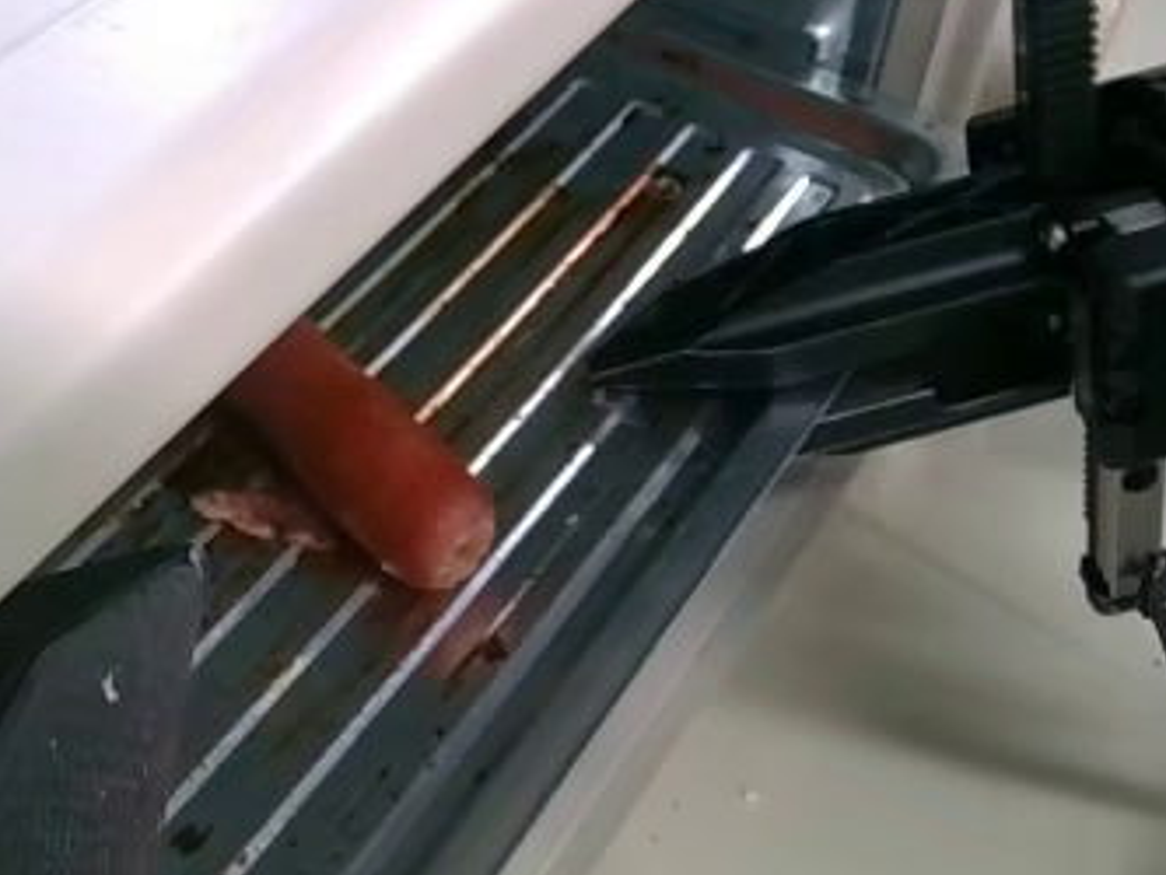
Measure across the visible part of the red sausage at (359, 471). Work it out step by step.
Real span ≈ 2.1 cm
Edges: (317, 513), (414, 417)
Span in pixels = √((414 − 317)² + (513 − 417)²) = 136 px
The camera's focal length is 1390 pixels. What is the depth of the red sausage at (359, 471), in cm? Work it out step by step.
Distance from the camera = focal length × real span / span in pixels = 1390 × 2.1 / 136 = 21.5 cm
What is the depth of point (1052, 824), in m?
0.256
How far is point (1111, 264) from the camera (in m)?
0.184
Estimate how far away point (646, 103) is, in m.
0.283
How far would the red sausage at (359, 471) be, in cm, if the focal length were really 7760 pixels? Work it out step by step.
Distance from the camera = focal length × real span / span in pixels = 7760 × 2.1 / 136 = 119.8 cm
